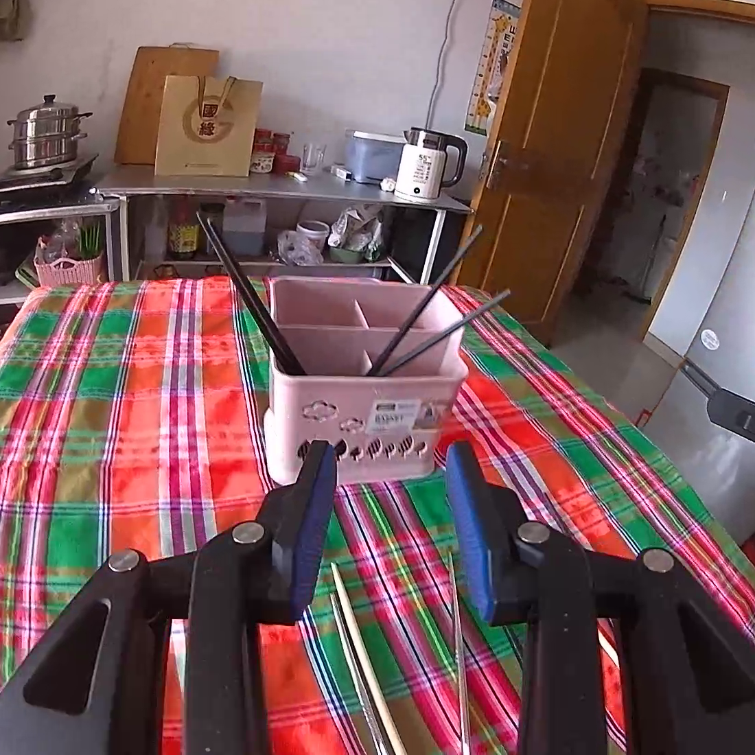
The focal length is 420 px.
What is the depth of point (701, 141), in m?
2.368
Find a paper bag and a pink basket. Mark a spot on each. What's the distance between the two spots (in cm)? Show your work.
Paper bag: at (206, 114), depth ≈ 105.1 cm
Pink basket: at (382, 425), depth ≈ 32.1 cm
Gap across the image ≈ 93.9 cm
Depth gap = 105.1 - 32.1 = 73.0 cm
Distance = √(gap across the image² + depth gap²) = √(93.9² + 73.0²) = 118.9 cm
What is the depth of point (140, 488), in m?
0.274
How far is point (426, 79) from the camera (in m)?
1.509
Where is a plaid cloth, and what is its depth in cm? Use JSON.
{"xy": [111, 425], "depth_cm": 31.7}
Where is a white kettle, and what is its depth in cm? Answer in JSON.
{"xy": [420, 180], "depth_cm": 127.5}
